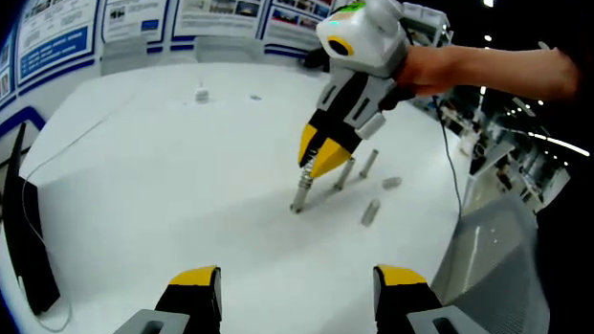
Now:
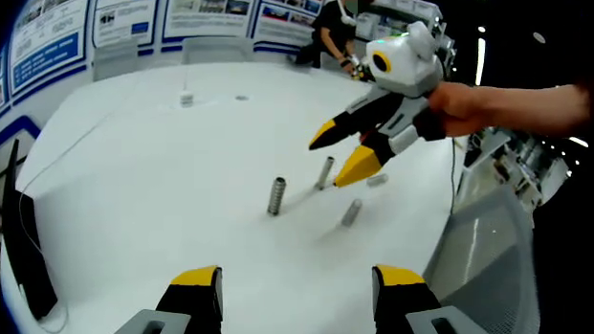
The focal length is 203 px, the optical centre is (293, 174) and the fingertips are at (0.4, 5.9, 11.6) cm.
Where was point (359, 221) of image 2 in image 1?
[376, 221]
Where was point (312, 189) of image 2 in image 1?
[331, 188]
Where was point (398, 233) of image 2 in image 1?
[411, 234]
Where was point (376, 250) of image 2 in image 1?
[388, 251]
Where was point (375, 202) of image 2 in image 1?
[390, 203]
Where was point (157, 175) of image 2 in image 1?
[167, 170]
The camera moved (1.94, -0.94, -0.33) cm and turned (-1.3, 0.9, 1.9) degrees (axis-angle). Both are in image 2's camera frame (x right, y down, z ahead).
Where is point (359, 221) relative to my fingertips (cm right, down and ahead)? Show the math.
In image 1: (376, 221)
Lens distortion: too large to triangulate
Depth by eye: about 28.8 cm
Right of the camera: about 9.9 cm
Down from the camera: about 7.0 cm
Offset = (right, down, depth) - fingertips = (9.9, 7.0, 28.8) - (0.4, 5.9, 11.6) = (9.5, 1.1, 17.2) cm
Between the fingers? no
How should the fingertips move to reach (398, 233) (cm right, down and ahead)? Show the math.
In image 1: (411, 234)
Lens distortion: too large to triangulate
Depth by eye: about 28.4 cm
Right of the camera: about 16.7 cm
Down from the camera: about 9.4 cm
Offset = (right, down, depth) - fingertips = (16.7, 9.4, 28.4) - (0.4, 5.9, 11.6) = (16.3, 3.5, 16.8) cm
Between the fingers? no
